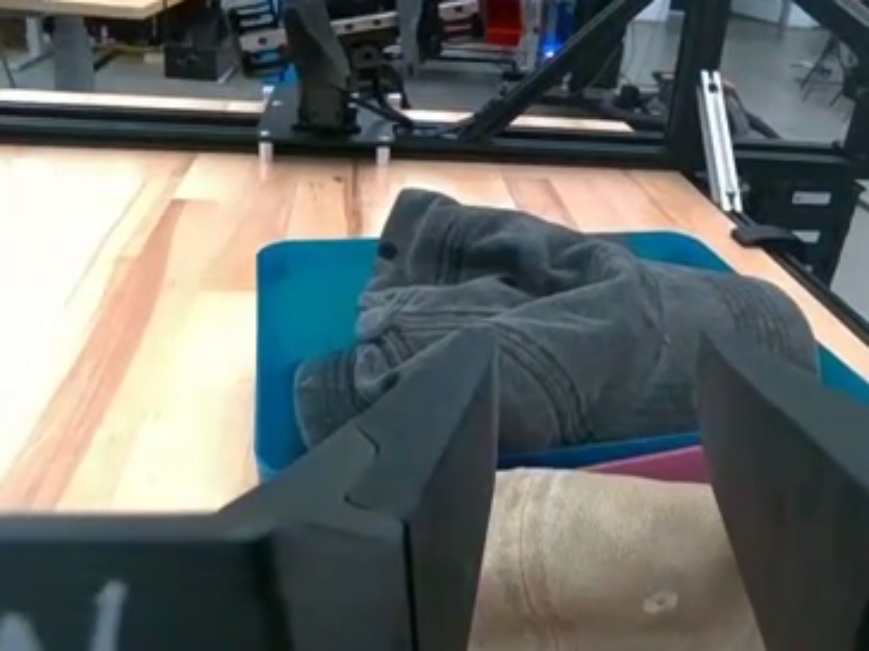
### What distance is the tan hat at <597, 573> from the robot's fingertips, in centimetres? Round it. Say it as you would aloud.
twelve centimetres

